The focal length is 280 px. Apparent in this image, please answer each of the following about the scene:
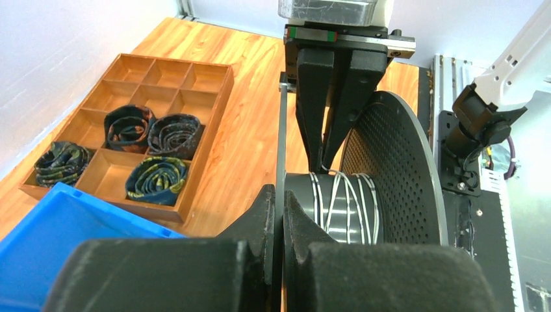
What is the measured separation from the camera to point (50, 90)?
54.3 cm

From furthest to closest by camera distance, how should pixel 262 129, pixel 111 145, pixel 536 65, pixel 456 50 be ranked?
pixel 456 50, pixel 262 129, pixel 111 145, pixel 536 65

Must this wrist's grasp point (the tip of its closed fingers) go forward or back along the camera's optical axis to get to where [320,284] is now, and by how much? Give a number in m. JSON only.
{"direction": "back", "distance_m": 0.118}

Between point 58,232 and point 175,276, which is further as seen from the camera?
point 58,232

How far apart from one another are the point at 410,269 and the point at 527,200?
628 millimetres

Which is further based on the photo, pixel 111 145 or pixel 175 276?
pixel 111 145

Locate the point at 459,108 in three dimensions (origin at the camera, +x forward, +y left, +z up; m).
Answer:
(0.469, -0.301, 0.084)

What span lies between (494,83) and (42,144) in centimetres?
79.2

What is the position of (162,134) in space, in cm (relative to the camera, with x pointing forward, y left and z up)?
(49.6, 21.0, 4.2)

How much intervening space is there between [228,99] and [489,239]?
1.800 ft

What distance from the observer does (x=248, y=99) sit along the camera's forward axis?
2.035 feet

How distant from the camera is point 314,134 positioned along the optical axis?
20.9 centimetres

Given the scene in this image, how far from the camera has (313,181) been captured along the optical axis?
0.184 metres

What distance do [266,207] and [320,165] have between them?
121 millimetres

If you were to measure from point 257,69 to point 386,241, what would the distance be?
0.593 metres

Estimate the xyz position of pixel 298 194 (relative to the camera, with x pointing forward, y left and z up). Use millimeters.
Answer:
(174, -11, -22)

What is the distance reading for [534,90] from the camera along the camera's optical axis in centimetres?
38.4

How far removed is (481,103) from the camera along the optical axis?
1.418 feet

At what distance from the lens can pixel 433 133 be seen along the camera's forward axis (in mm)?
573

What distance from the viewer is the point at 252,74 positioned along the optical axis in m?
0.669

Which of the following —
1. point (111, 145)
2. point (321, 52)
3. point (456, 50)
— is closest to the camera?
point (321, 52)

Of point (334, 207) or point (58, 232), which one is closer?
point (334, 207)

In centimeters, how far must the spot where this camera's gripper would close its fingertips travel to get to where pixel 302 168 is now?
37.7

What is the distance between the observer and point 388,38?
0.544 ft

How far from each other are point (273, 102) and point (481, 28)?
20.57 inches

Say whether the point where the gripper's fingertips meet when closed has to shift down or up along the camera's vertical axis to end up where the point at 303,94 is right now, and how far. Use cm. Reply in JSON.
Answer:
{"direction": "up", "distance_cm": 6.1}

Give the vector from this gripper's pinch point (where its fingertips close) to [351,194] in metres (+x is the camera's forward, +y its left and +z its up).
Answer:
(0.027, -0.045, -0.004)
